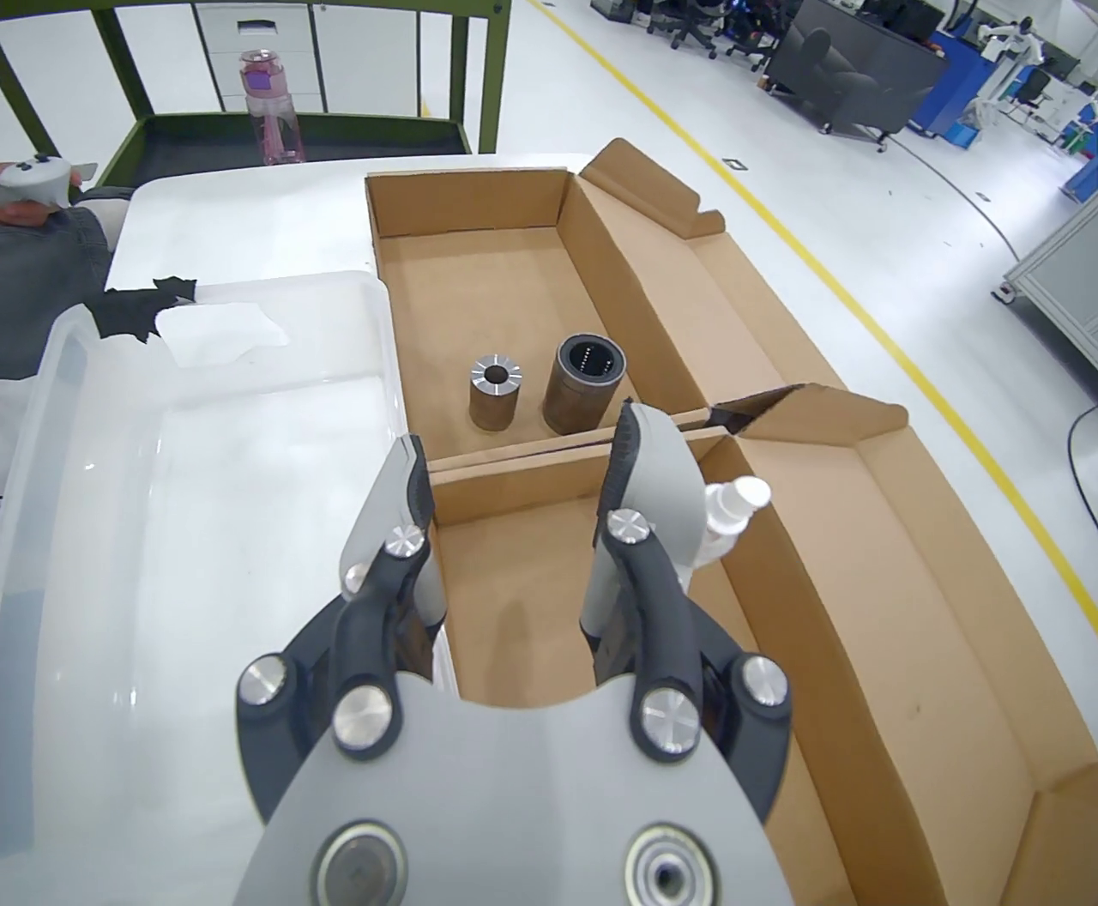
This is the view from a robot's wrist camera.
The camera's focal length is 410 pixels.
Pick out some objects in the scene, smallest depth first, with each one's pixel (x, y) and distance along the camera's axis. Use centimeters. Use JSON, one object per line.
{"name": "white plastic bottle", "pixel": [730, 507], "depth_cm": 19.0}
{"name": "open cardboard box", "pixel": [940, 753], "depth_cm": 21.7}
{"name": "clear plastic bin", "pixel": [177, 508], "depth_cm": 27.8}
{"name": "metal cylinder", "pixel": [495, 378], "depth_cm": 31.6}
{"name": "metal cylinder", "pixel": [588, 369], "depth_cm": 32.6}
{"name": "open cardboard box", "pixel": [515, 263], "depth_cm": 44.4}
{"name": "pink water bottle", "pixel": [270, 107], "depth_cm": 64.0}
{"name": "green metal cart", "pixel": [157, 146], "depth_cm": 77.2}
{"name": "white drawer cabinet", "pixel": [361, 60], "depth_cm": 144.4}

